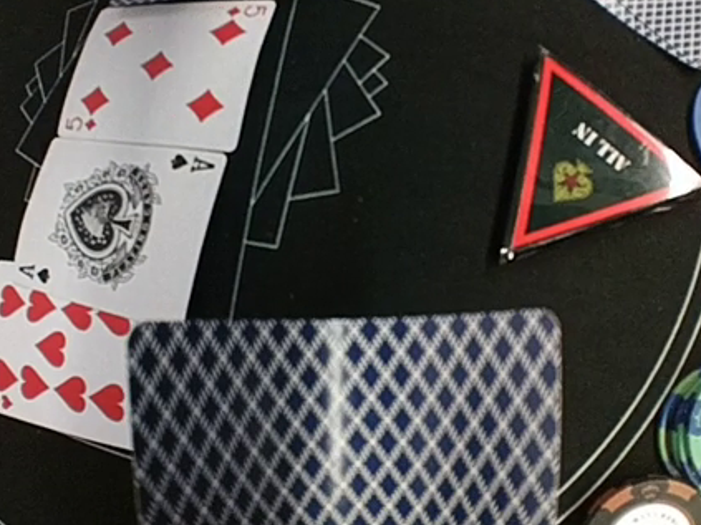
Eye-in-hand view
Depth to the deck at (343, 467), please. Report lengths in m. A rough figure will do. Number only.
0.06

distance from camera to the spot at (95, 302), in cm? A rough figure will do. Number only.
18

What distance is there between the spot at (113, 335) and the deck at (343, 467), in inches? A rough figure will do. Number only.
6

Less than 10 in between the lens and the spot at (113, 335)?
yes

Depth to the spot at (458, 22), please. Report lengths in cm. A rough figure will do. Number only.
17

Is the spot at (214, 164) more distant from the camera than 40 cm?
no

